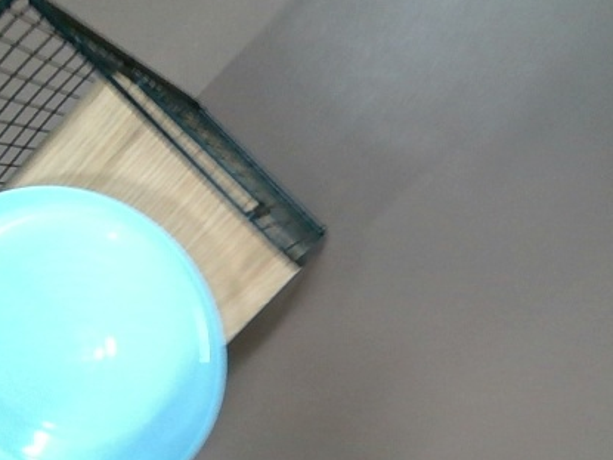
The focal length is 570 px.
depth order the point at [179, 326] vs the point at [570, 429] - farther: the point at [570, 429]
the point at [347, 437] or the point at [182, 348] in front: the point at [182, 348]
closer: the point at [170, 190] or the point at [607, 33]: the point at [170, 190]
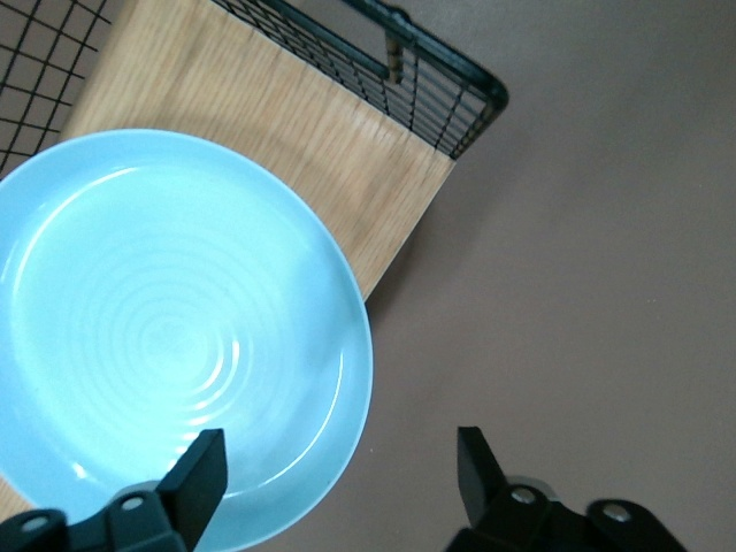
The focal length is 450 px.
depth order the point at [536, 129] vs the point at [85, 380] - farther: the point at [536, 129]
the point at [385, 281] or the point at [121, 519] in front: the point at [121, 519]
closer: the point at [458, 46] or the point at [366, 524]: the point at [458, 46]
